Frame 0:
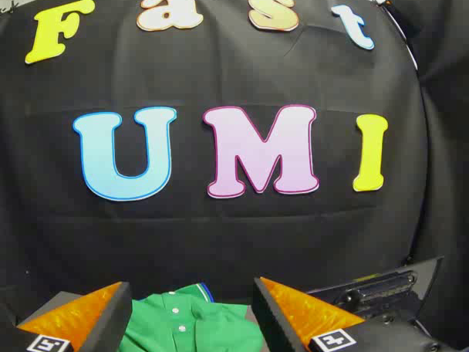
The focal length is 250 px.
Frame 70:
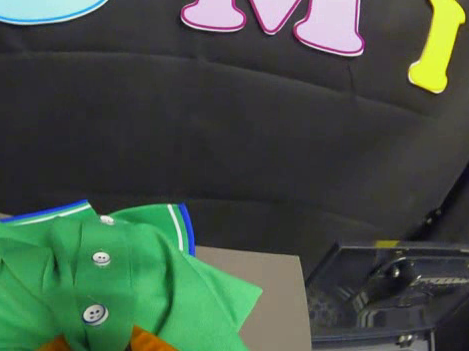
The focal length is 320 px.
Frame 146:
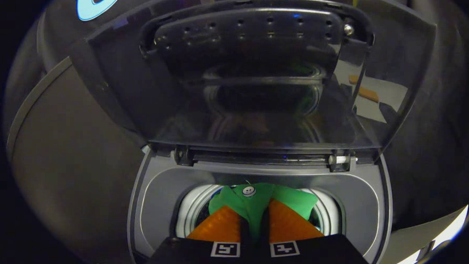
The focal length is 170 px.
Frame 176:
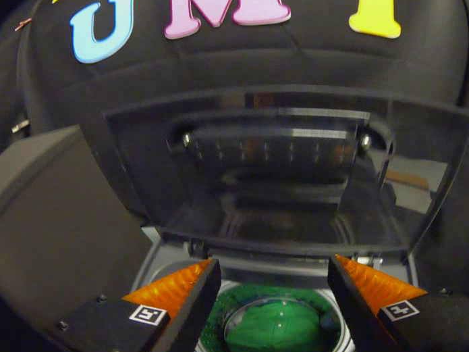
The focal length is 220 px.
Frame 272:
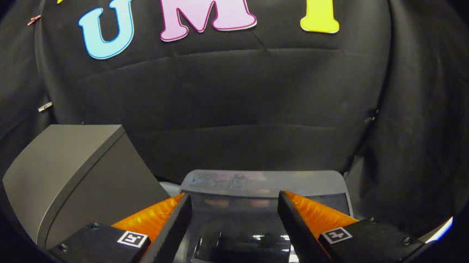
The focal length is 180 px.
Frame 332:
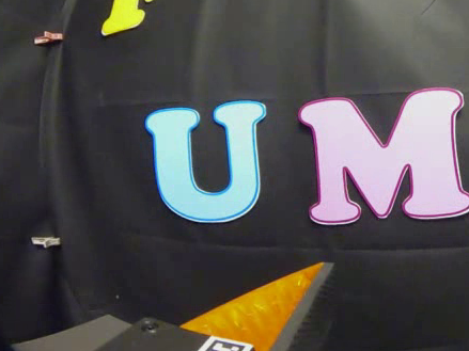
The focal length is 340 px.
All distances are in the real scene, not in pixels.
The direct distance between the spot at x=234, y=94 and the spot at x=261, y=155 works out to 17.0 centimeters.
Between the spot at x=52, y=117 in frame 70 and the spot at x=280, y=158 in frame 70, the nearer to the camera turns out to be the spot at x=52, y=117 in frame 70.
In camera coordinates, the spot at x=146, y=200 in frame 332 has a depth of 93.0 centimeters.
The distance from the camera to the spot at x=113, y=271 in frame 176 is 28.4 centimeters.
